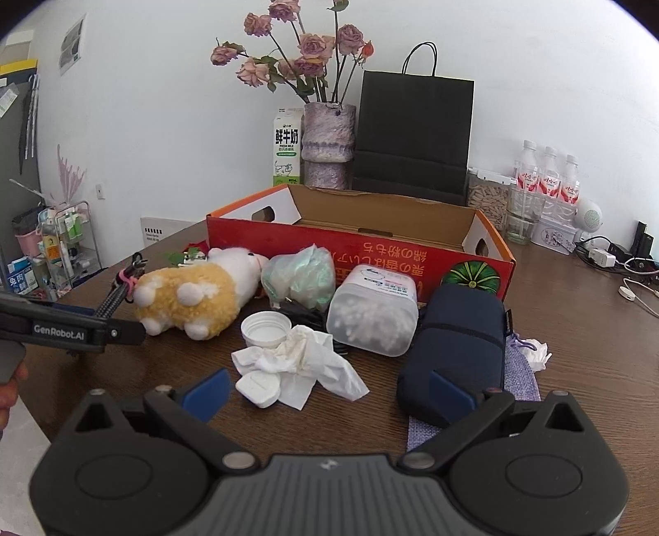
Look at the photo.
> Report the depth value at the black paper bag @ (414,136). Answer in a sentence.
Relative to the camera, the black paper bag @ (414,136) sits at a depth of 57.6 centimetres.
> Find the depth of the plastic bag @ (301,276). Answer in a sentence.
The estimated depth of the plastic bag @ (301,276) from the camera is 25.5 centimetres.
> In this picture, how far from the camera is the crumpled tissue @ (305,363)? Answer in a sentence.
The range from the camera to the crumpled tissue @ (305,363) is 20.1 centimetres.
